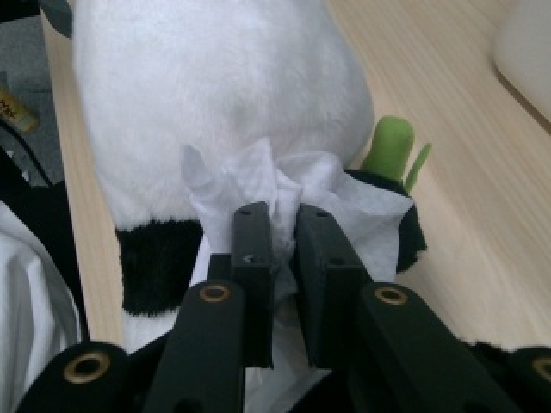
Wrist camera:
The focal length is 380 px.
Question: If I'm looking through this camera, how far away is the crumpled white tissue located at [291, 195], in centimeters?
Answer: 11.2

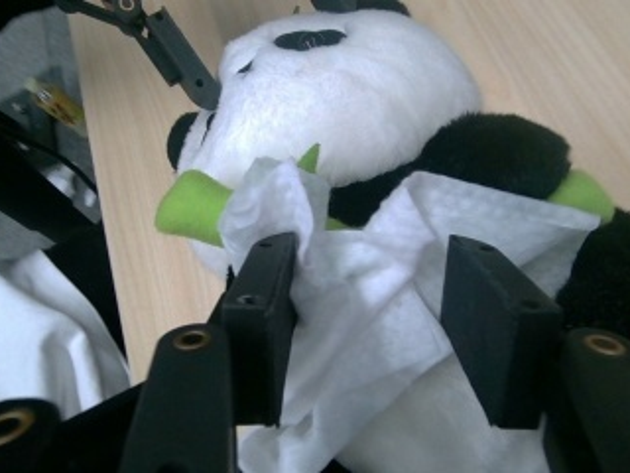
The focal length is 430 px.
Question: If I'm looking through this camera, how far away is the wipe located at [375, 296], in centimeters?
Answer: 9.9

